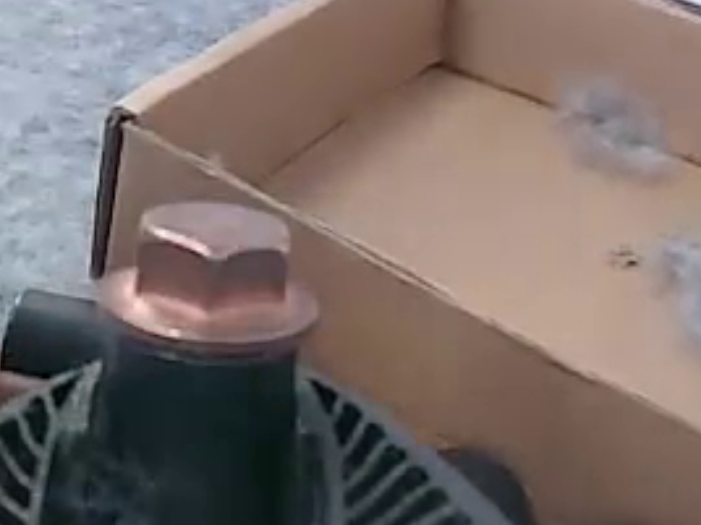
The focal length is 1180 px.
Please tell me the depth of pixel (45,220) as seen from the camera.
(A) 11.0 inches
(B) 52.0 inches
(C) 23.9 inches
=> A
Find the distance between the dark sleeve near (192,471) and pixel (351,523).
=> 0.8 inches
how far is the cardboard box near (508,377) from the copper bolt near (205,275) in real life
(A) 4.5 inches
(B) 6.4 inches
=> A
